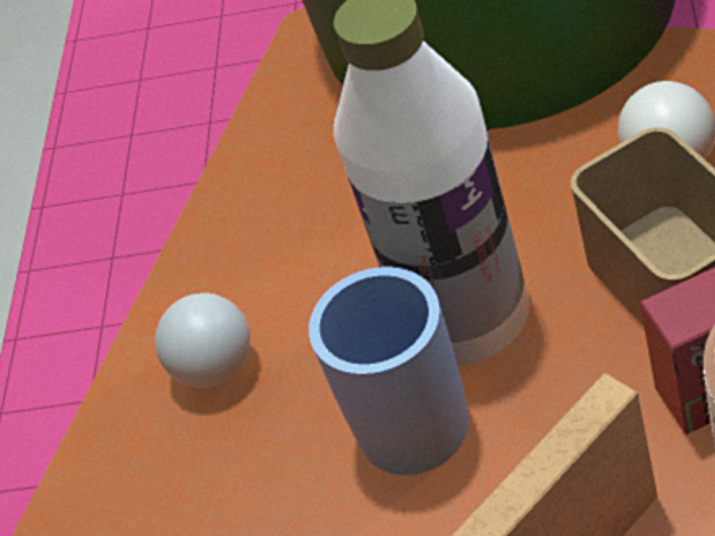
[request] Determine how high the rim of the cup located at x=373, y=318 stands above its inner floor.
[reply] About 6.6 cm.
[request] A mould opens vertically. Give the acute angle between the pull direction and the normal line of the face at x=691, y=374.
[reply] About 90°.
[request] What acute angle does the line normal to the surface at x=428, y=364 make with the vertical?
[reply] About 90°.
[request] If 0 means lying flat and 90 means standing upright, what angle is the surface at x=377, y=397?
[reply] About 89°.
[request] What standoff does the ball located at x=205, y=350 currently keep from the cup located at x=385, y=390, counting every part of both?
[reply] About 5.3 cm.
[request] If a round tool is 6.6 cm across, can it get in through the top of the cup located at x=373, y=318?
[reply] No.
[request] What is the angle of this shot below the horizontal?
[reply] About 47°.
